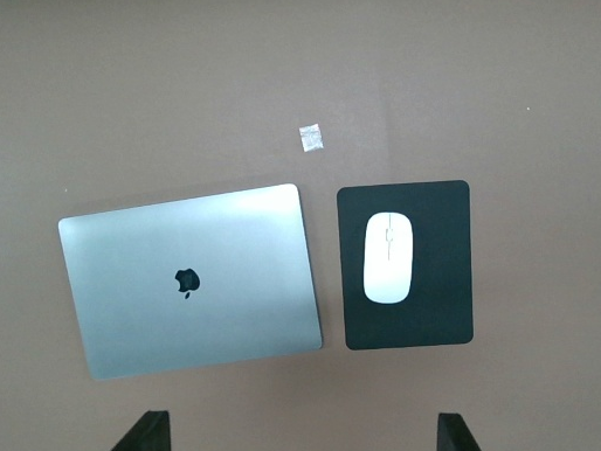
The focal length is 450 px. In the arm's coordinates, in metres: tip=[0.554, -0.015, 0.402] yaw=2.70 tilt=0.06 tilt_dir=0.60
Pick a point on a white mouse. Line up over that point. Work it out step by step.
White mouse: at (388, 250)
Spot straight below the gripper: (334, 258)
Error right in the picture ≈ 0.068 m
Error up in the picture ≈ 0.009 m
Picture right, in the arm's axes = (cos(yaw), sin(yaw)) = (cos(2.70), sin(2.70)) = (-0.904, 0.427)
Picture up, in the arm's axes = (-sin(yaw), cos(yaw)) = (-0.427, -0.904)
Move = error right * picture right + error up * picture up = 0.068 * (-0.904, 0.427) + 0.009 * (-0.427, -0.904) = (-0.065, 0.021) m
Target = tip + move = (0.554, -0.015) + (-0.065, 0.021) = (0.489, 0.006) m
Distance to move = sqrt((-0.065)^2 + 0.021^2) = 0.068 m
Lined up before moving (within 0.02 m)? 0.068 >= 0.02, so no
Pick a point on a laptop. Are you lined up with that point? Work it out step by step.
Laptop: at (198, 282)
Spot straight below the gripper: (334, 258)
Error right in the picture ≈ -0.169 m
Error up in the picture ≈ -0.026 m
Picture right, in the arm's axes = (cos(yaw), sin(yaw)) = (cos(2.70), sin(2.70)) = (-0.904, 0.427)
Picture up, in the arm's axes = (-sin(yaw), cos(yaw)) = (-0.427, -0.904)
Move = error right * picture right + error up * picture up = -0.169 * (-0.904, 0.427) + (-0.026) * (-0.427, -0.904) = (0.164, -0.049) m
Target = tip + move = (0.554, -0.015) + (0.164, -0.049) = (0.718, -0.064) m
Distance to move = sqrt(0.164^2 + (-0.049)^2) = 0.171 m
Lined up (within 0.02 m)? 0.171 >= 0.02, so no
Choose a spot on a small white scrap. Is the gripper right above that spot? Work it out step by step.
Small white scrap: at (310, 133)
Spot straight below the gripper: (334, 258)
Error right in the picture ≈ -0.027 m
Error up in the picture ≈ 0.153 m
Picture right, in the arm's axes = (cos(yaw), sin(yaw)) = (cos(2.70), sin(2.70)) = (-0.904, 0.427)
Picture up, in the arm's axes = (-sin(yaw), cos(yaw)) = (-0.427, -0.904)
Move = error right * picture right + error up * picture up = -0.027 * (-0.904, 0.427) + 0.153 * (-0.427, -0.904) = (-0.041, -0.150) m
Target = tip + move = (0.554, -0.015) + (-0.041, -0.150) = (0.513, -0.165) m
Distance to move = sqrt((-0.041)^2 + (-0.150)^2) = 0.156 m
Lined up (within 0.02 m)? 0.156 >= 0.02, so no
